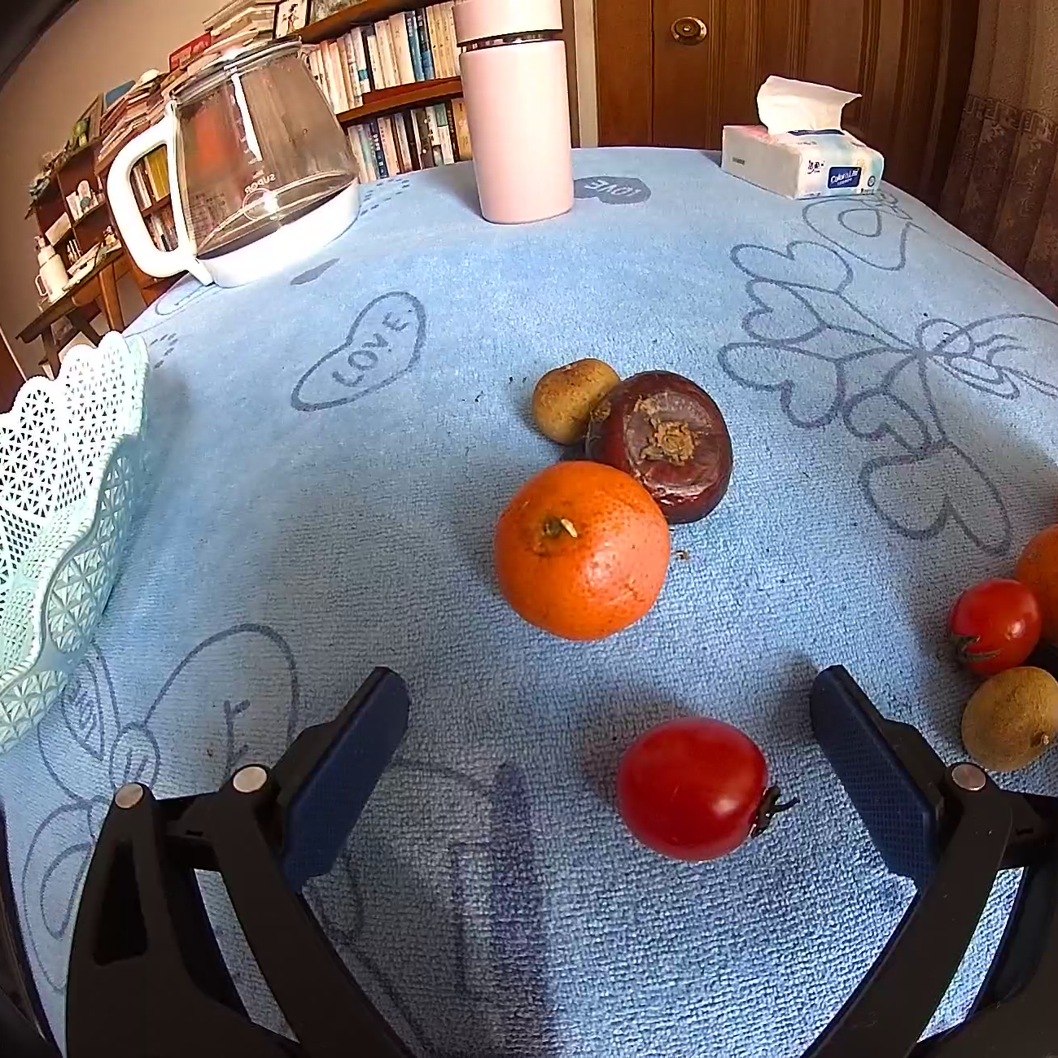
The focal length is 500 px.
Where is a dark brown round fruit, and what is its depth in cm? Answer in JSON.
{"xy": [657, 427], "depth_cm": 12.5}
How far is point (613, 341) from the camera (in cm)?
18.6
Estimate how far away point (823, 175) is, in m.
0.299
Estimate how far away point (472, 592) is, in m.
0.124
